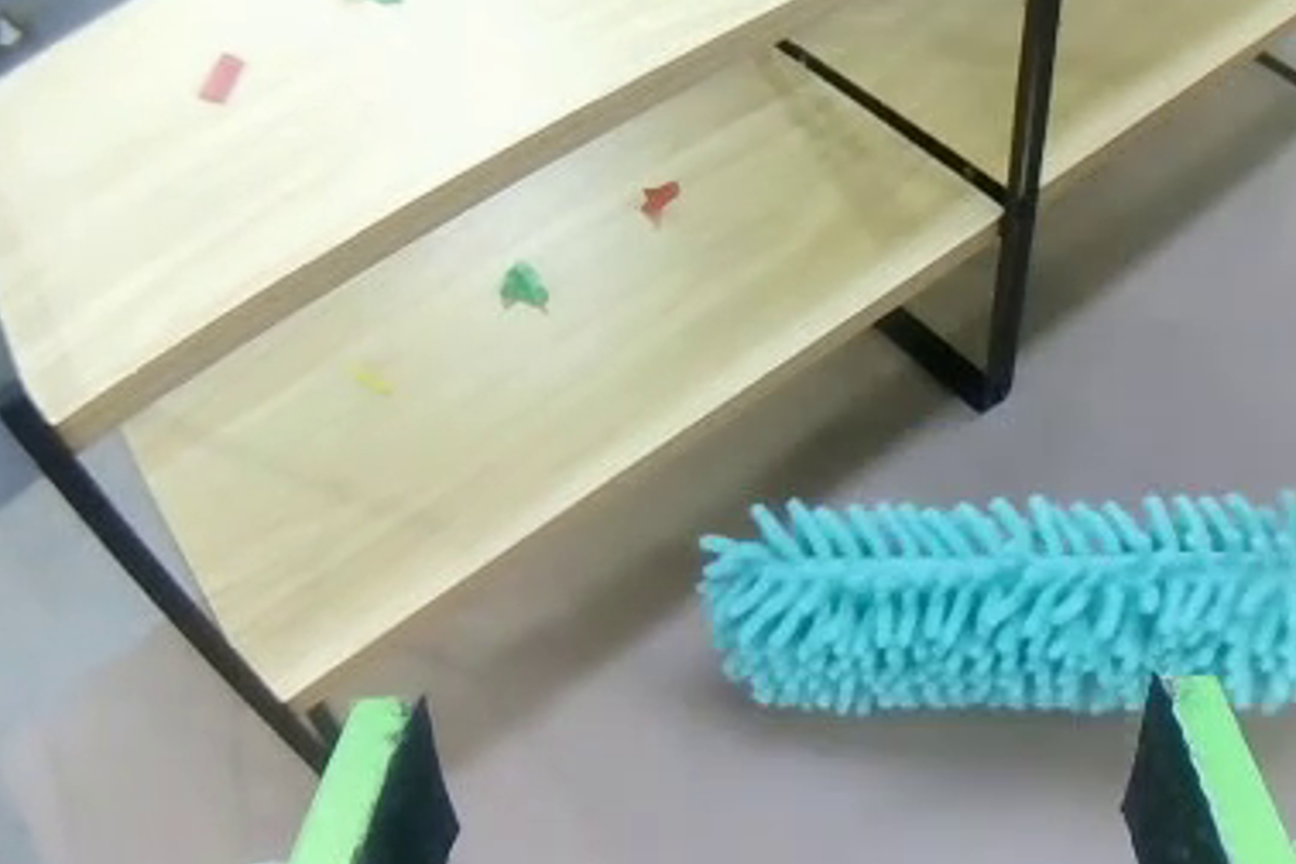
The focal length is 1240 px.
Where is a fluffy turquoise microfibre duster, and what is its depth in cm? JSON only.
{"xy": [1044, 605], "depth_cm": 49.1}
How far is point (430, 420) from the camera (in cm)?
52.8
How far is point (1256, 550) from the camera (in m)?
0.48
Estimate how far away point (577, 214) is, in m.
0.60
